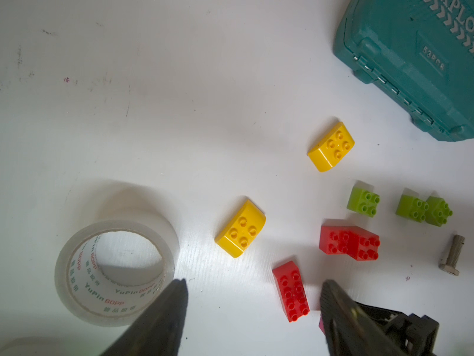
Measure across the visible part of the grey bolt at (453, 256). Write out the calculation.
True span ~ 6.4 cm
Edges: (448, 272), (461, 235)
Span in pixels = sqrt((461 - 448)**2 + (272 - 235)**2) = 39 px
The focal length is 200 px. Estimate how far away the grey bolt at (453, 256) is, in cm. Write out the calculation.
Depth = focal length * true span / span in pixels = 200 * 6.4 / 39 = 32.8 cm
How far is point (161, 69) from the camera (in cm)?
21.4
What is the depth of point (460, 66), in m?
0.251
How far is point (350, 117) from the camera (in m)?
0.278
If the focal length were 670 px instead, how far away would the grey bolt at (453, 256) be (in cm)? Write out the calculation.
Depth = focal length * true span / span in pixels = 670 * 6.4 / 39 = 109.9 cm
